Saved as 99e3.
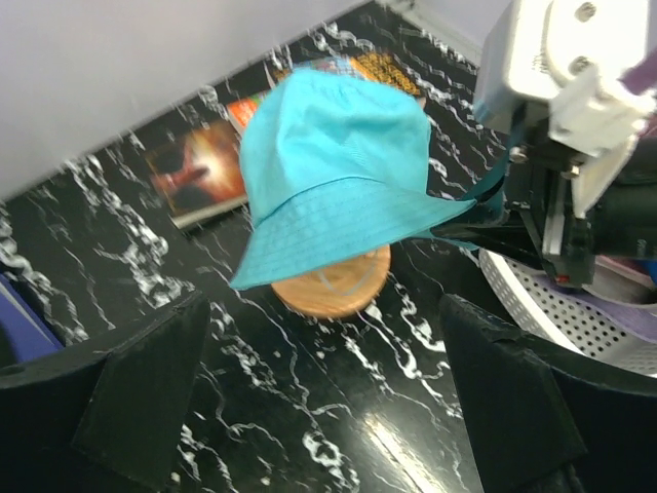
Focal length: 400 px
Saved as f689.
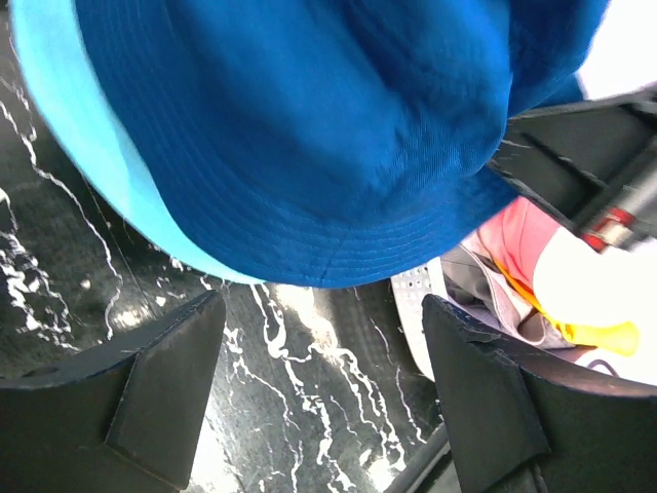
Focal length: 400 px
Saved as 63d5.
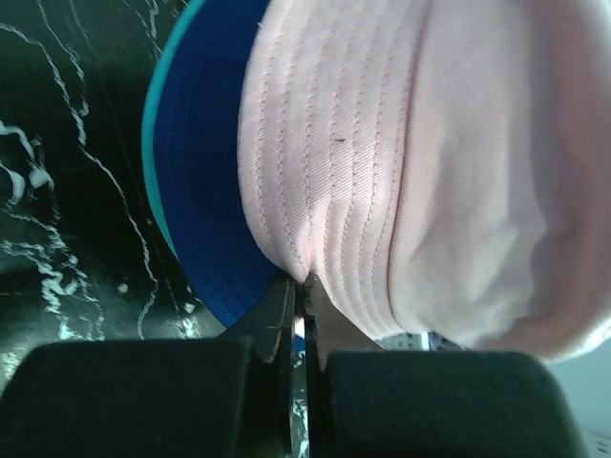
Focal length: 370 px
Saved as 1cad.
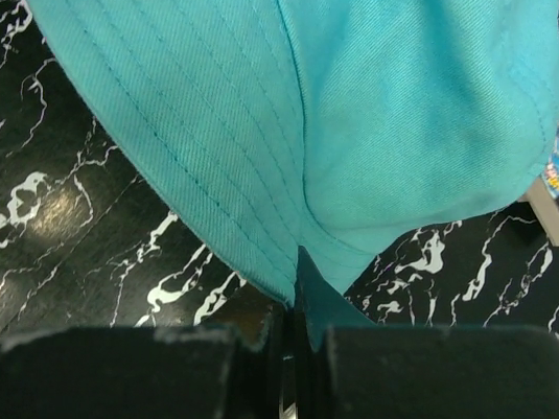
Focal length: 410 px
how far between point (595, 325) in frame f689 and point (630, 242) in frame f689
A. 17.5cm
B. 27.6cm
B
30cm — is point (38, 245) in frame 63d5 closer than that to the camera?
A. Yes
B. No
A
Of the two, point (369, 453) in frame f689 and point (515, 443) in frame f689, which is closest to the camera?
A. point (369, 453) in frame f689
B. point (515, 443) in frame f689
B
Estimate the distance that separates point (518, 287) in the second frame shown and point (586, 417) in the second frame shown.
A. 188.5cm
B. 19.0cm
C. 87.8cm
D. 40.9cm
D
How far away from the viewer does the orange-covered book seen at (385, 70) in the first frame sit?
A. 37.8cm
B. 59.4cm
B
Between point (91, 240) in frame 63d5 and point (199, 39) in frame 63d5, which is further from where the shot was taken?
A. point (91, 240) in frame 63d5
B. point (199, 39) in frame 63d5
A
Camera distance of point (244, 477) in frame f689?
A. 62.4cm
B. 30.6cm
B
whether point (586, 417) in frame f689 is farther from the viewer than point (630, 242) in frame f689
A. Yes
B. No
B
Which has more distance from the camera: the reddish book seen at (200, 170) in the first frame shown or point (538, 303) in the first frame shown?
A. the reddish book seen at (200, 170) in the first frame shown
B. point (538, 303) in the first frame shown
A
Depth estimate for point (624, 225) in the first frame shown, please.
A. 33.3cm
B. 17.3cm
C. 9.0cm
B
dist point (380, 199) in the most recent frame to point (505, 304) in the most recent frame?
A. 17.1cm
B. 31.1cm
B
